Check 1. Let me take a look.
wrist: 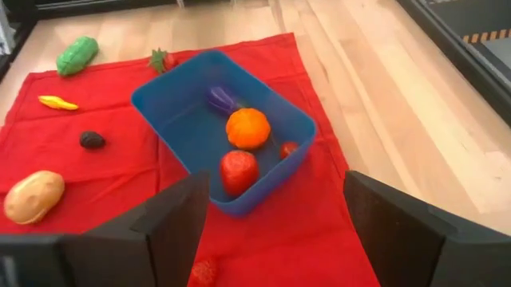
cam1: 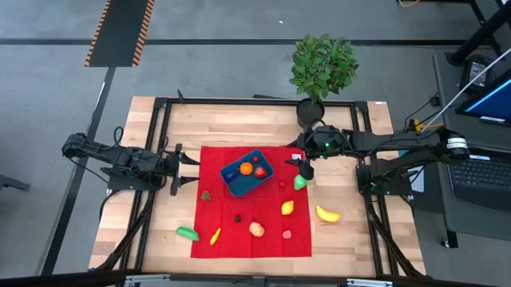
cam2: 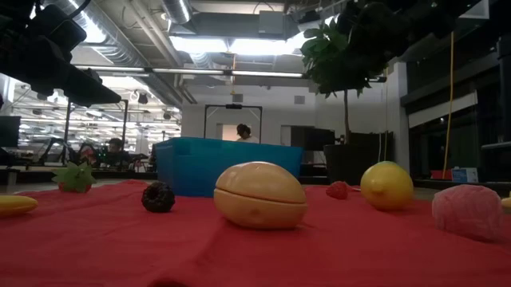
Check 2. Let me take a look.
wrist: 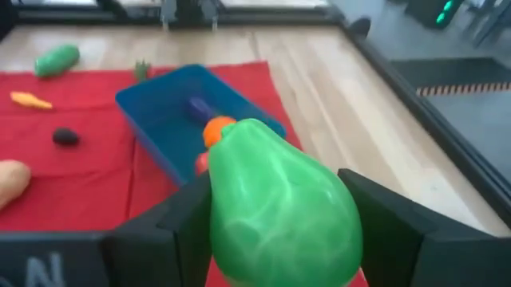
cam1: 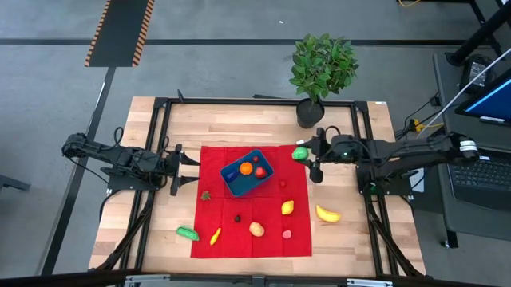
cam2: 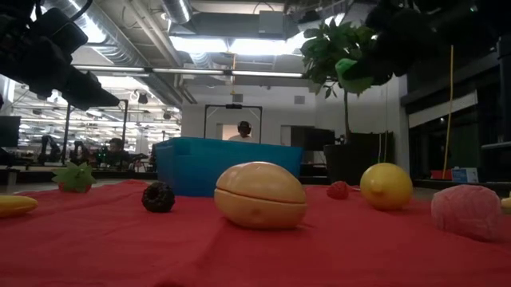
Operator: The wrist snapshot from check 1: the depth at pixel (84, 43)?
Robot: 438 millimetres.
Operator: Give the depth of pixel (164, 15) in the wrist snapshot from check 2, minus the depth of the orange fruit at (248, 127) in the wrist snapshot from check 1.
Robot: 258 millimetres.
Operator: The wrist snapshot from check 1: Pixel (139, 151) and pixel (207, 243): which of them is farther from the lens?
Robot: Pixel (139, 151).
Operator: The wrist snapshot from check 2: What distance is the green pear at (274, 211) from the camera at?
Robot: 77 millimetres.
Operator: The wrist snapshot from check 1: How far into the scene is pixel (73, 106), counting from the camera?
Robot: 375 millimetres.
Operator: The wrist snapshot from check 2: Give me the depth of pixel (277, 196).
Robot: 79 millimetres.
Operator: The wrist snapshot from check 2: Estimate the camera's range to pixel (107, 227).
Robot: 270 millimetres.
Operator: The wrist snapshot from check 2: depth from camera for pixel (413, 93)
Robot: 474 millimetres.
